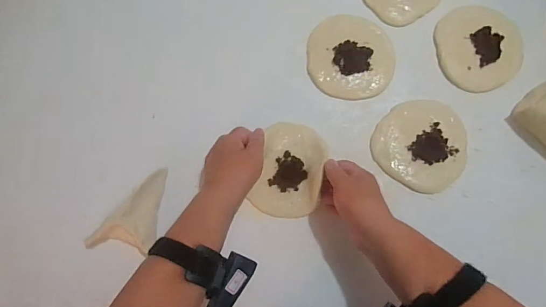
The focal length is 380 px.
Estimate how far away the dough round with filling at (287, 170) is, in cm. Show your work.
Endpoints: (302, 124), (278, 217)
Physical size ≈ 13.2 cm
Size in pixels = √((302 - 278)² + (217 - 124)²) = 96 px
Depth = focal length × physical size / size in pixels = 380 × 13.2 / 96 = 52.2 cm
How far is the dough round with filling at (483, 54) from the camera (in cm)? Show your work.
Endpoints: (433, 42), (522, 42)
Physical size ≈ 13.1 cm
Size in pixels = 522 - 433 = 89 px
Depth = focal length × physical size / size in pixels = 380 × 13.1 / 89 = 55.9 cm
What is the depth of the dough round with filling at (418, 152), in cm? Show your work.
Endpoints: (369, 145), (467, 145)
Physical size ≈ 13.9 cm
Size in pixels = 467 - 369 = 98 px
Depth = focal length × physical size / size in pixels = 380 × 13.9 / 98 = 53.9 cm
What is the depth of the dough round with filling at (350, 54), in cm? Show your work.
Endpoints: (306, 57), (395, 57)
Physical size ≈ 13.1 cm
Size in pixels = 395 - 306 = 89 px
Depth = focal length × physical size / size in pixels = 380 × 13.1 / 89 = 55.9 cm
